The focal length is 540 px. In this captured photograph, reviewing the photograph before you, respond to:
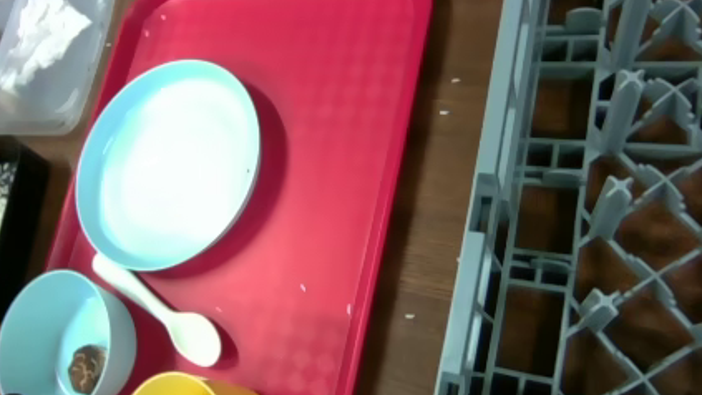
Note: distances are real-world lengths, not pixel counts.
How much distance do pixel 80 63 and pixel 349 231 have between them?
337 mm

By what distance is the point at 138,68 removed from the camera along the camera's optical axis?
49.8cm

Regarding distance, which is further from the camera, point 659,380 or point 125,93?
point 125,93

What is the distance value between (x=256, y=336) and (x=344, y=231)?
0.098m

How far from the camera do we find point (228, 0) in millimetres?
487

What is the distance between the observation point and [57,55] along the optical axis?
0.483m

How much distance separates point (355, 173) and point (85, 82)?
30.9 centimetres

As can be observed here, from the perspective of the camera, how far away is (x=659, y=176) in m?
0.305

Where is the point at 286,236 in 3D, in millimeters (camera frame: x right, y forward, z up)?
(-49, 395, -29)

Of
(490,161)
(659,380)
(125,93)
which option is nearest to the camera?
(490,161)

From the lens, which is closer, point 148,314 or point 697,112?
point 697,112

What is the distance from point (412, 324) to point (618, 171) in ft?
0.497

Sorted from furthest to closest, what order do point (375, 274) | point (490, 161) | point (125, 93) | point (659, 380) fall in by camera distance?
1. point (125, 93)
2. point (375, 274)
3. point (659, 380)
4. point (490, 161)

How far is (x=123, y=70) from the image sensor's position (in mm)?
499

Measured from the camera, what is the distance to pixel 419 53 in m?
0.392

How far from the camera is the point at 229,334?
0.385m

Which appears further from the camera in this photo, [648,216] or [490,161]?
[648,216]

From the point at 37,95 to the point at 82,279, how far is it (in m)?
0.188

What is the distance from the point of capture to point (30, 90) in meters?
0.453

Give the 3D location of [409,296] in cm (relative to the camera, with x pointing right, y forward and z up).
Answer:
(3.7, 35.4, -6.5)

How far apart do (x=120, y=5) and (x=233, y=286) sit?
1.093 feet

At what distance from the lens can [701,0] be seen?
0.338 metres

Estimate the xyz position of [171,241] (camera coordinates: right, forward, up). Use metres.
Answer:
(-0.145, 0.422, -0.036)
